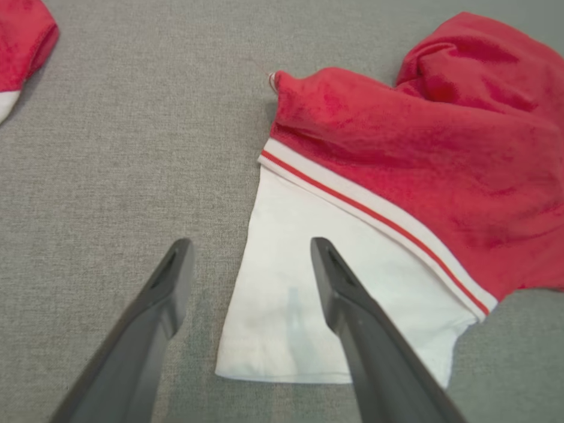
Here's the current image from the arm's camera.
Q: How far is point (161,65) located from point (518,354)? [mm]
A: 305mm
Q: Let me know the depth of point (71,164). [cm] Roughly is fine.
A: 17cm
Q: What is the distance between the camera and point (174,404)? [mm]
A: 132mm
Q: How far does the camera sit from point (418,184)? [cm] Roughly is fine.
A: 18cm
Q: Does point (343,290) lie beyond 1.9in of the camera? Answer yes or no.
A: Yes
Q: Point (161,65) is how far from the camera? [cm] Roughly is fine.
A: 21cm
